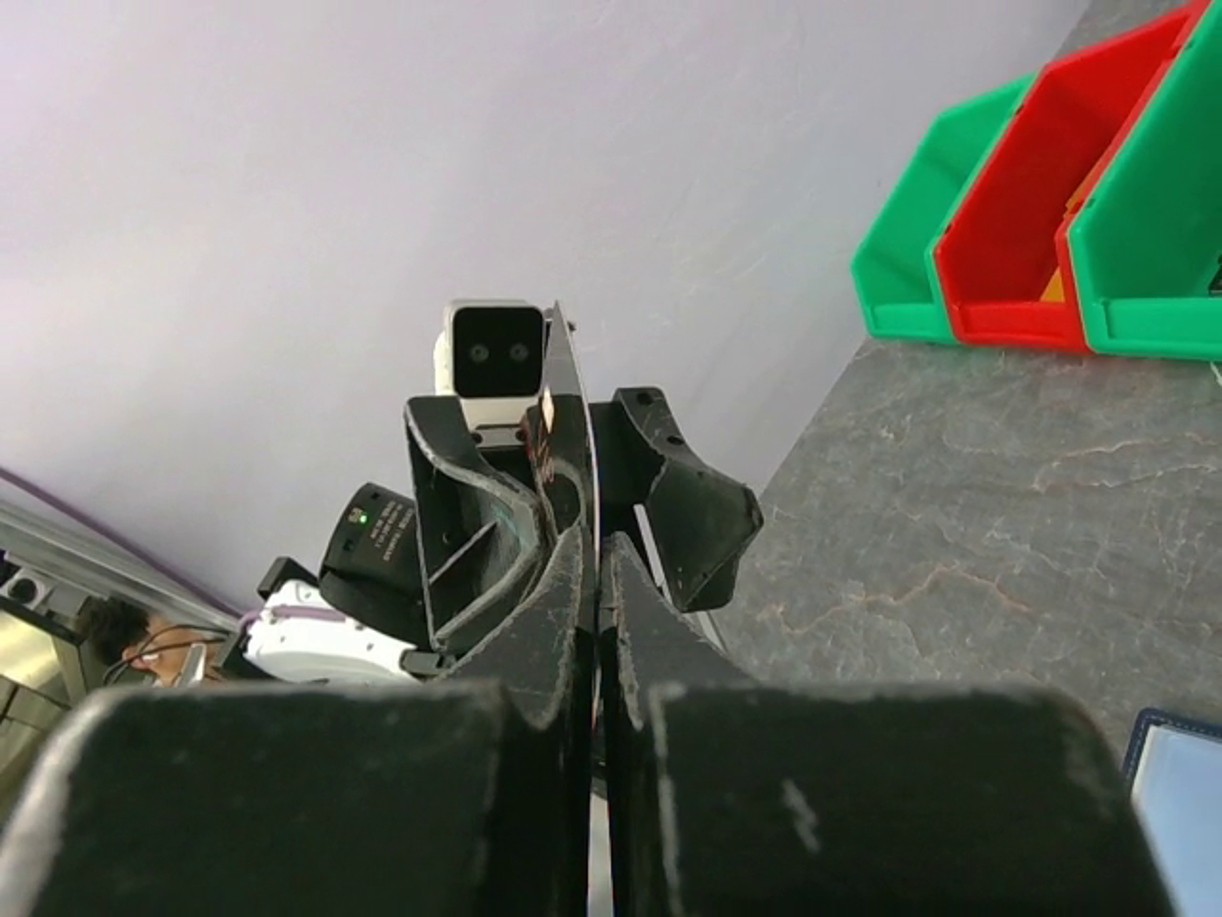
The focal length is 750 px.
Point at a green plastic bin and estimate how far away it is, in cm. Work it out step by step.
Location: (892, 262)
Endpoints: (893, 337), (961, 104)
Apparent span = √((961 − 893)² + (337 − 104)²) = 243 px
Physical span ≈ 18.4 cm
Depth = focal length × physical span / apparent span = 750 × 18.4 / 243 = 56.8 cm
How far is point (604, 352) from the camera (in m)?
0.75
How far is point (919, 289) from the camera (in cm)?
61.5
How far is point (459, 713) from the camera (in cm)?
3.4
